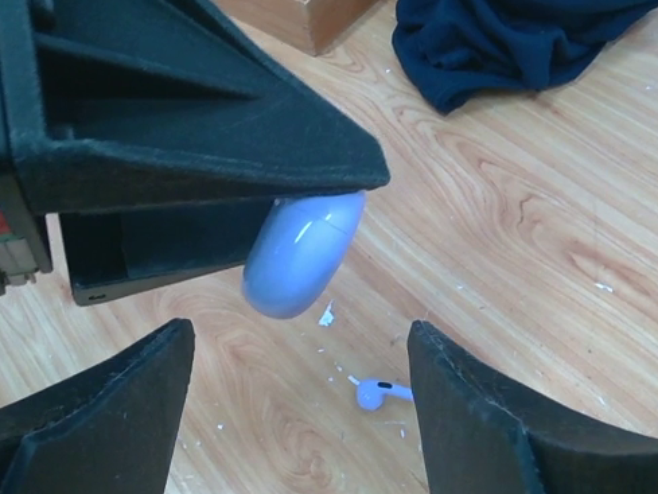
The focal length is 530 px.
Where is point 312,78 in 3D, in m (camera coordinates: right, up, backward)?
(-0.013, 0.132, -0.415)

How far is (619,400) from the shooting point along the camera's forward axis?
0.878ft

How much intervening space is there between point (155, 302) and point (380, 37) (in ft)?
0.896

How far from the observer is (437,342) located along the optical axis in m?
0.125

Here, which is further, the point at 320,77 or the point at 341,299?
the point at 320,77

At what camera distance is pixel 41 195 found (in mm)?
90

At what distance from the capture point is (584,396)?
0.271 m

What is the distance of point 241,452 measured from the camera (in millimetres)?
277

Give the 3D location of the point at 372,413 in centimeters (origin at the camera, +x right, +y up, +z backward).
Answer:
(2.3, -9.0, -27.9)

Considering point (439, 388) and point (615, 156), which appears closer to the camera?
point (439, 388)

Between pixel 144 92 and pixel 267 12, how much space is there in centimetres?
35.8

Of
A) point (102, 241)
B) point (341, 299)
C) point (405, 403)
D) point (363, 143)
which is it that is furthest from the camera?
point (341, 299)

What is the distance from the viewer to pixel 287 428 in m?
0.281

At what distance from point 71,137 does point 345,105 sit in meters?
0.315

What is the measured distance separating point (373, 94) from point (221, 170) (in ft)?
1.036

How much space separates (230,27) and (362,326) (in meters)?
0.213

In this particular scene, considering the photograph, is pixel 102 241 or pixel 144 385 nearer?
pixel 144 385

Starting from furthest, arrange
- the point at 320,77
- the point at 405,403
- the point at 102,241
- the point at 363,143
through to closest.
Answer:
the point at 320,77
the point at 405,403
the point at 102,241
the point at 363,143

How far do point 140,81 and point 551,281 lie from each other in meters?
0.267

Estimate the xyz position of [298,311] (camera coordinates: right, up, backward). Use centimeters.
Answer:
(-0.8, -1.7, -13.9)

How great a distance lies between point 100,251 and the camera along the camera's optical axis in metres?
0.154

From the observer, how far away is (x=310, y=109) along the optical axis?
0.126m

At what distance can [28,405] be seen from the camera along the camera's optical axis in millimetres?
85
